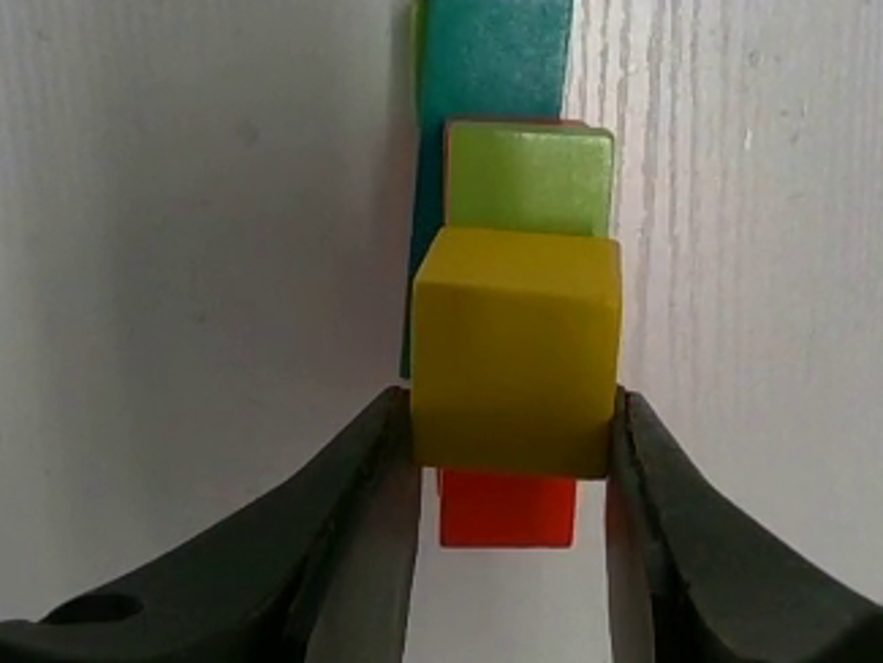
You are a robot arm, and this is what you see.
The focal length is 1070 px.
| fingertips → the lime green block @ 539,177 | 3.5 centimeters. |
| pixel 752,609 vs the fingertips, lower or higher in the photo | Lower. |
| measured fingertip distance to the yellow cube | 2.0 centimeters. |
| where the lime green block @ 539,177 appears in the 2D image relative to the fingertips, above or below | Above. |
